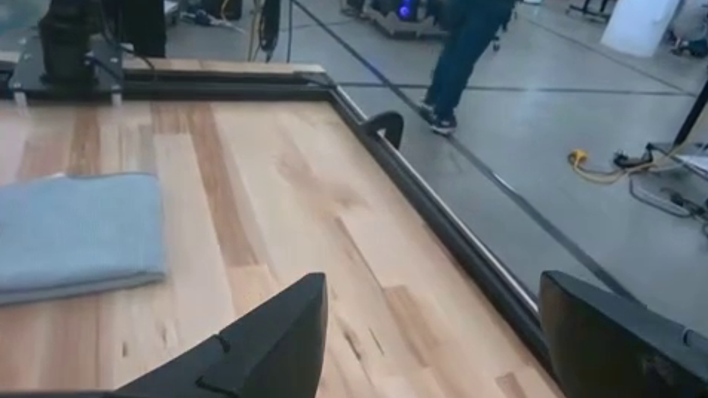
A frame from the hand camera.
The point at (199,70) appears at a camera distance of 0.791 m.
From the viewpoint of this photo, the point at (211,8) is 3.722 m away.
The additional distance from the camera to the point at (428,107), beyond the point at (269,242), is 2.613 m.
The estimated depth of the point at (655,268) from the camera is 2.115 m.
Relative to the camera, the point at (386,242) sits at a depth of 0.507 m.
